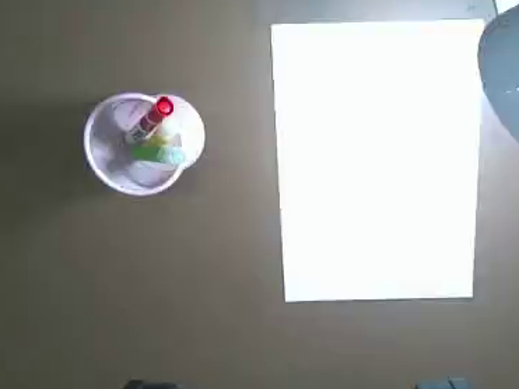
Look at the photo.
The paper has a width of twenty-one centimetres.
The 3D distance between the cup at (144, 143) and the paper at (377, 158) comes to twenty-three centimetres.
